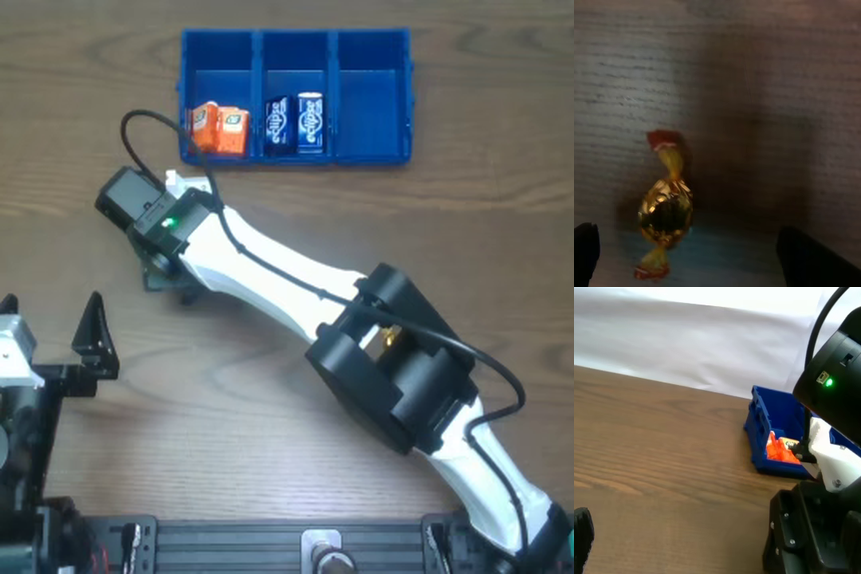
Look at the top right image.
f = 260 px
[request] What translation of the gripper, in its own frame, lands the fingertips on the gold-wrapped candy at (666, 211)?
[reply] left: 0.9 centimetres, up: 0.9 centimetres and back: 0.2 centimetres
